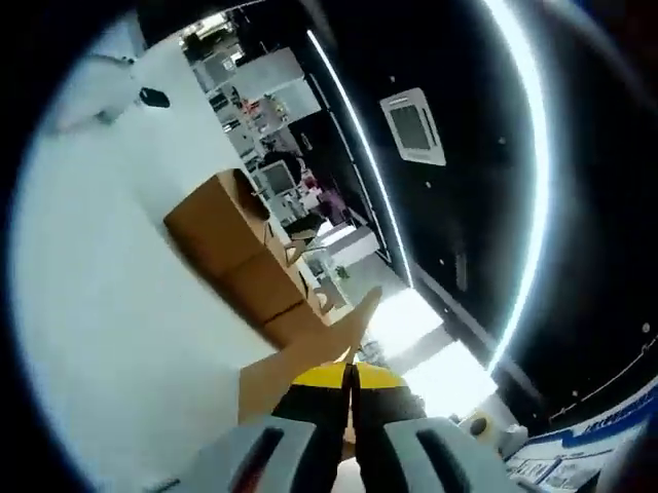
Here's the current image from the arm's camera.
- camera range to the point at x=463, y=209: 2.40 m
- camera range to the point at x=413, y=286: 5.32 m
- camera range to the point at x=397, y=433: 0.05 m
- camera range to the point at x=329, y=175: 6.12 m
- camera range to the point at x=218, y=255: 0.21 m
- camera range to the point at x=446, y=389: 3.50 m
